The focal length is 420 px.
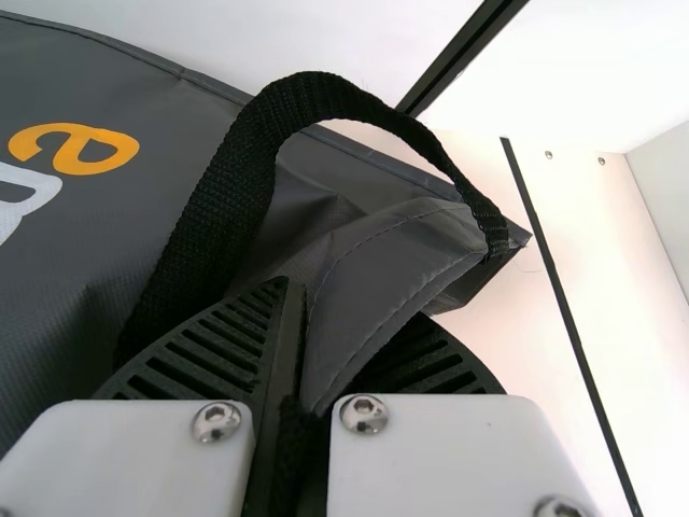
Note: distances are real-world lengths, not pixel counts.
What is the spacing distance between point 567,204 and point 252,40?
0.482 meters

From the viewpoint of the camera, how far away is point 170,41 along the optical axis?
33.8 cm

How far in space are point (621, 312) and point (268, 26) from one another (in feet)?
1.842

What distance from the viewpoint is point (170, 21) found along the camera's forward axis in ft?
1.051

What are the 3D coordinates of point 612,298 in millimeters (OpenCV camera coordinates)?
(364, 64, 567)

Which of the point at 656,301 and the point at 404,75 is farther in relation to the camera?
the point at 656,301

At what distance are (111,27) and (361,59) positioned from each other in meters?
0.209

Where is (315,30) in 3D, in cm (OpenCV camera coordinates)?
(-2.4, -18.7, 35.3)

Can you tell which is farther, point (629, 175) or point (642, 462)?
point (629, 175)

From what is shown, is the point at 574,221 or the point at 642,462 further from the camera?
the point at 574,221

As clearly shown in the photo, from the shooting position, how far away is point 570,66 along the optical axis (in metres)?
0.464

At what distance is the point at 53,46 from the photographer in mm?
295

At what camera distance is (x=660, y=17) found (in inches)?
16.47

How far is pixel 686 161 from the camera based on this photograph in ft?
2.135

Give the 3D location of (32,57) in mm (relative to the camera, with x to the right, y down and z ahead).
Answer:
(-214, -133, 285)

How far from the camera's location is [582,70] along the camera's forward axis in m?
0.475

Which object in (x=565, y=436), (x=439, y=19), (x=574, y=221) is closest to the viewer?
(x=439, y=19)

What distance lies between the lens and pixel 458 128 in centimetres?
53.9

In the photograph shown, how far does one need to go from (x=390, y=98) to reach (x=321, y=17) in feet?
0.446

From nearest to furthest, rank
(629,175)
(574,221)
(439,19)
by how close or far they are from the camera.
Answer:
1. (439,19)
2. (574,221)
3. (629,175)

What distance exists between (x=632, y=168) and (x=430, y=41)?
53.3 centimetres

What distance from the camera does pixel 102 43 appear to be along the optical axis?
0.315m

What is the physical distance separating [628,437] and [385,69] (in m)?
0.501
